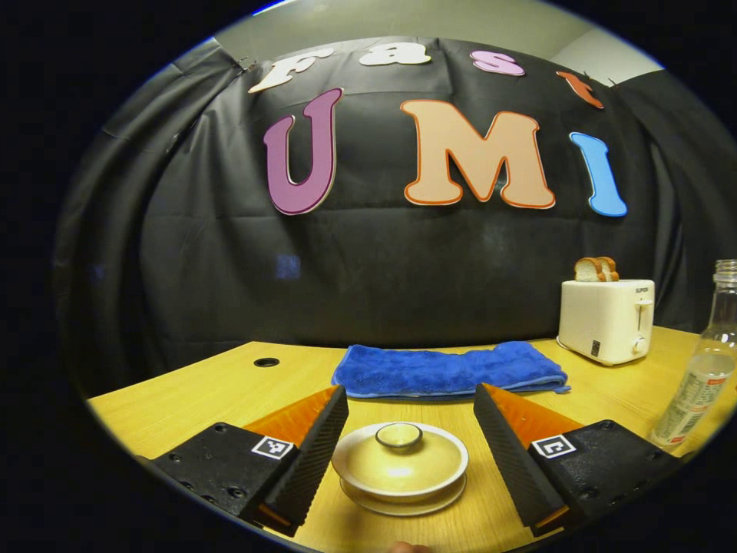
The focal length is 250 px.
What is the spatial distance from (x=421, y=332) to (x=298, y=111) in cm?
70.8

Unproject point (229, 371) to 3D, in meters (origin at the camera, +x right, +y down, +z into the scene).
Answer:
(-0.270, 0.193, 0.375)

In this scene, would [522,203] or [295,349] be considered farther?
[295,349]

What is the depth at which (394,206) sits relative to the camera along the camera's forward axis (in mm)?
470

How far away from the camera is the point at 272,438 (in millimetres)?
72

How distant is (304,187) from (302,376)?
414 mm

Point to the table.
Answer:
[174, 399]

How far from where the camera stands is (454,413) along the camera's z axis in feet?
0.762

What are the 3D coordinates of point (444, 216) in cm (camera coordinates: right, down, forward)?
(14.6, -13.5, 45.4)

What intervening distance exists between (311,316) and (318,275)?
4.34 inches

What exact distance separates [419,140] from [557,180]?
334 mm

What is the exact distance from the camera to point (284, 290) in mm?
547

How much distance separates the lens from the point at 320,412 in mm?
106

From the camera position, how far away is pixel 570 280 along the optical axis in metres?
0.407

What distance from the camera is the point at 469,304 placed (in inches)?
18.38

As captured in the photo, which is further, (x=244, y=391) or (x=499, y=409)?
(x=244, y=391)

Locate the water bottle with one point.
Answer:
(704, 369)

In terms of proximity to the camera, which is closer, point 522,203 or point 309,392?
point 309,392

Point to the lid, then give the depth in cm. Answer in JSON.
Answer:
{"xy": [400, 459], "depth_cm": 11.3}

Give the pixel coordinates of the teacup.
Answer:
(401, 491)

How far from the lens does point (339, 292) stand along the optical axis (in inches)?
20.63

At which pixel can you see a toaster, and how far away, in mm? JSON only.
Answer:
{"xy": [606, 319], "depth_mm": 240}
